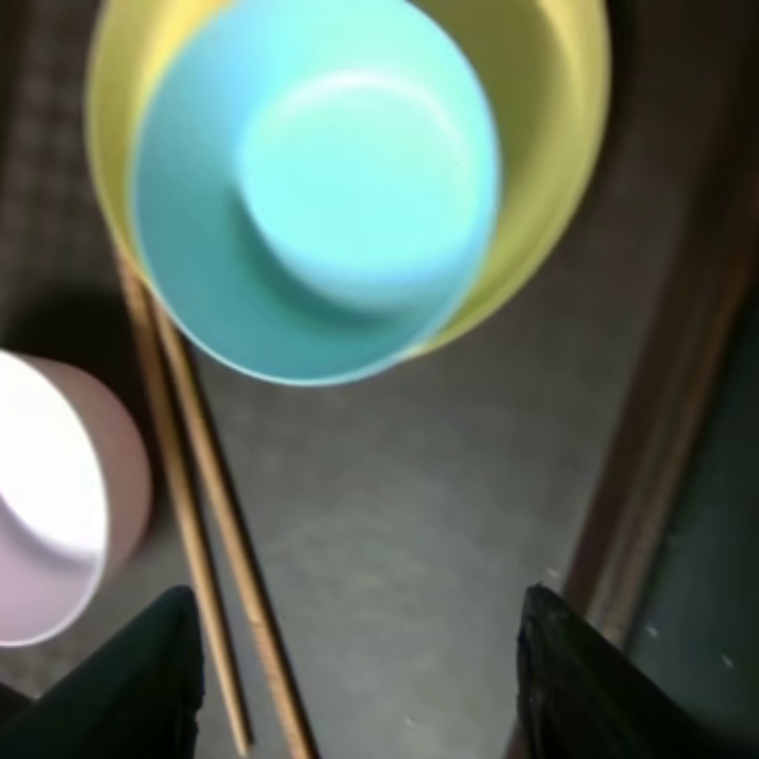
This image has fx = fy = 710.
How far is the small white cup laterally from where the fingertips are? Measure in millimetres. Left: 158 mm.
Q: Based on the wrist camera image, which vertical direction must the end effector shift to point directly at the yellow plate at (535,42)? Up.
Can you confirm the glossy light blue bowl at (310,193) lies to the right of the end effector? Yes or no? No.
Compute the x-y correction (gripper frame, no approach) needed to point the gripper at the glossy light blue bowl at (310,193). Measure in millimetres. Left: 16 mm, up: 29 mm.
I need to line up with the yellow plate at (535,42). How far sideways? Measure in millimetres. Right: 59 mm.
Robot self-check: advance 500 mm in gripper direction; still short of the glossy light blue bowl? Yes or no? No.
